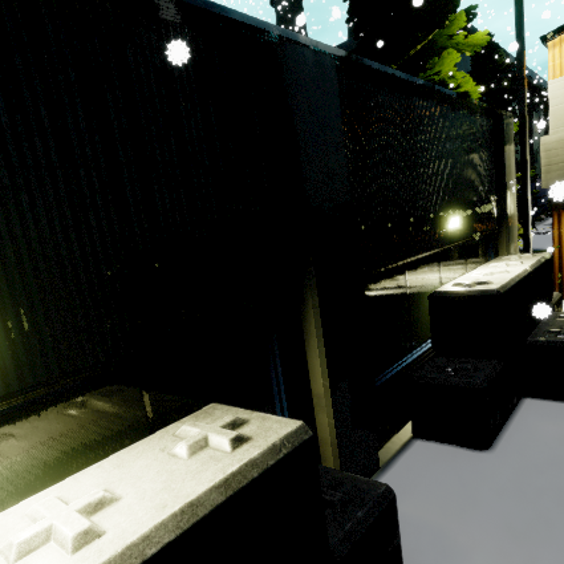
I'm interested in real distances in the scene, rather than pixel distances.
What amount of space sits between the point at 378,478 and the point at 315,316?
237 cm

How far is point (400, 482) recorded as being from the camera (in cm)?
515

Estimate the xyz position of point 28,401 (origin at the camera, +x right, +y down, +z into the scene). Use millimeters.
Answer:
(-1597, 754, 2429)

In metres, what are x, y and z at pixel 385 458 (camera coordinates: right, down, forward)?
(1.38, 2.42, 5.73)

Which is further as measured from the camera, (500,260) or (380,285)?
(500,260)

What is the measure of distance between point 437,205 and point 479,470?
4464 millimetres

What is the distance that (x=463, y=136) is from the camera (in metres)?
9.10

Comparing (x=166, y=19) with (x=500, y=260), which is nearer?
(x=166, y=19)

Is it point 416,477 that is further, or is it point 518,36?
point 518,36

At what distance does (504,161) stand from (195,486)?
1079 cm

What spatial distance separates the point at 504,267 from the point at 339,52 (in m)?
5.13

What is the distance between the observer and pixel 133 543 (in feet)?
5.48

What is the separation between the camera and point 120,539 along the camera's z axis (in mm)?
1688

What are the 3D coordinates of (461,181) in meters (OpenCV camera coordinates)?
(3.36, -1.85, 8.92)

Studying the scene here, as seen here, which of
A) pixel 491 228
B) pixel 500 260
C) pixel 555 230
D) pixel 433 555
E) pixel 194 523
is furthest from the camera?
pixel 555 230

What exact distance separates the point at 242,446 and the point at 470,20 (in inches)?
647

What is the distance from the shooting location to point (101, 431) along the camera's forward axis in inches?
113

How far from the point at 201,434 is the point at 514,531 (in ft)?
11.5

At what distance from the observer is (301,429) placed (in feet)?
8.66

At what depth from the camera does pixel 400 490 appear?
4975mm

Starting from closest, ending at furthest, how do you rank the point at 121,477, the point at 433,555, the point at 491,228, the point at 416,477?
the point at 121,477 → the point at 433,555 → the point at 416,477 → the point at 491,228

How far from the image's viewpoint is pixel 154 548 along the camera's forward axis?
170cm

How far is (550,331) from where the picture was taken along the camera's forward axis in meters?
7.26
